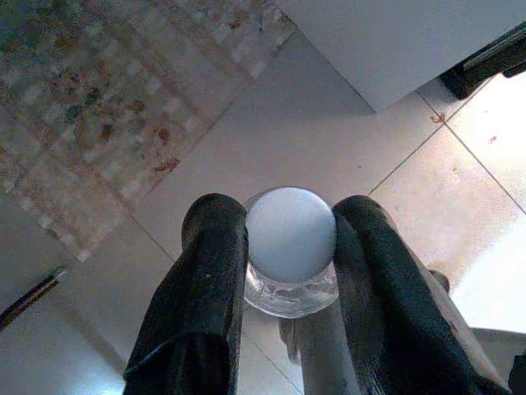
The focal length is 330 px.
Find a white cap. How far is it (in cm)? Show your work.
Location: (292, 248)
Endpoints: (291, 187), (291, 281)
Size in pixels = 281 - 187 = 94 px
True size ≈ 2.8 cm
Depth = focal length × true size / size in pixels = 330 × 2.8 / 94 = 9.8 cm
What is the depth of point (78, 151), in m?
0.655
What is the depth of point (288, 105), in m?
0.649
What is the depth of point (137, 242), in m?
0.667
